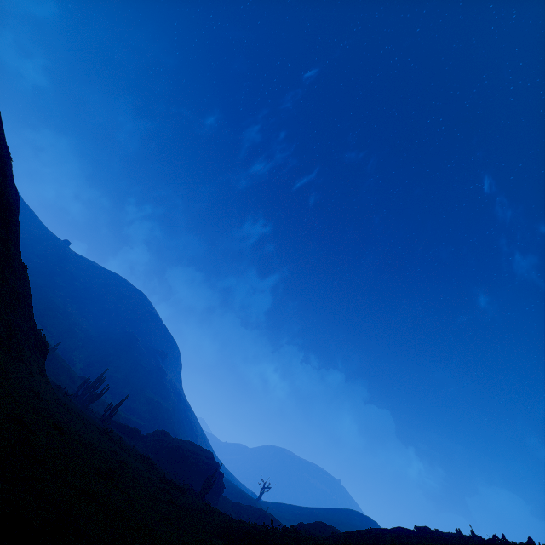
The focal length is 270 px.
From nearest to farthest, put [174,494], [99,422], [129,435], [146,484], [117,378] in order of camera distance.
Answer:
[146,484] → [174,494] → [99,422] → [129,435] → [117,378]

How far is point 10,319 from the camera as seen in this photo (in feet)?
44.3

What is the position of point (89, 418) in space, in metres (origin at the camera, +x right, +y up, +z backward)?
(-16.93, -13.53, -25.25)

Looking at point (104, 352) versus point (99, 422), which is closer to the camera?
point (99, 422)

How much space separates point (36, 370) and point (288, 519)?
84.4 m

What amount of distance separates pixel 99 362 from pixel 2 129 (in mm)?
76537

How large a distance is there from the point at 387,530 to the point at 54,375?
5806 cm

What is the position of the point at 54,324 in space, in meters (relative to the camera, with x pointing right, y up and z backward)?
(-57.94, -13.72, -72.56)

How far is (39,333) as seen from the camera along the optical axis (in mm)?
20172

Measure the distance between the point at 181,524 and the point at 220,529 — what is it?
12.1 ft

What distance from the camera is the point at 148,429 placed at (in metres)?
66.8

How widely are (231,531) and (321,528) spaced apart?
1971 centimetres

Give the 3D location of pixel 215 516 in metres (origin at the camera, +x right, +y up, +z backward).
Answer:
(-2.95, -12.51, -13.98)

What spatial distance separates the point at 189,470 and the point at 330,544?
36574 mm

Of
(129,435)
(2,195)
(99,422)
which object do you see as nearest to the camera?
(2,195)

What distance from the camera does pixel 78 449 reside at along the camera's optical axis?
31.2 ft

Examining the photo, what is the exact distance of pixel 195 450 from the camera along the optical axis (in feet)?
139

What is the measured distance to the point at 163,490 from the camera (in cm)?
1383

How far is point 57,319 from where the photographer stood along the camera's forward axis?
7469 centimetres

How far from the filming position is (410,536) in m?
11.8

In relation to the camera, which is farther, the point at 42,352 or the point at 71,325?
the point at 71,325

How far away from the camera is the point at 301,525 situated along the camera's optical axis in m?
23.6
